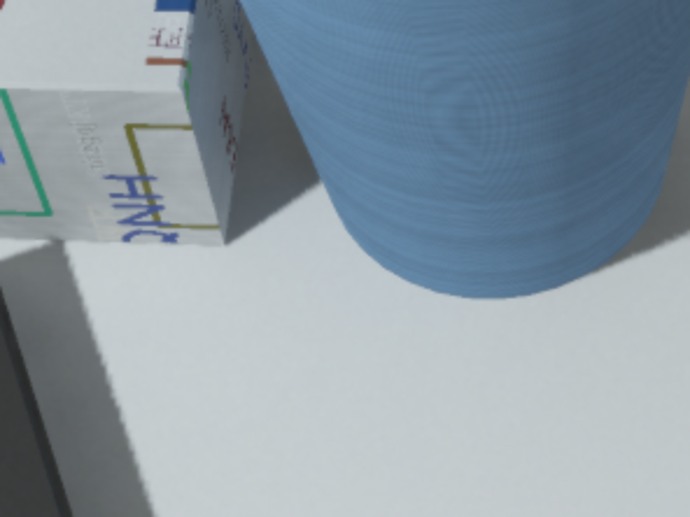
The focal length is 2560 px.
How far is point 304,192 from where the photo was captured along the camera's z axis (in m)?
0.472

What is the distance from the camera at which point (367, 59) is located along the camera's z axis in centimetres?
38.0

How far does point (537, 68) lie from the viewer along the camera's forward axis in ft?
1.246

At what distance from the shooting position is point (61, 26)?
43.4 cm

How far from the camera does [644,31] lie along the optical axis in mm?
385
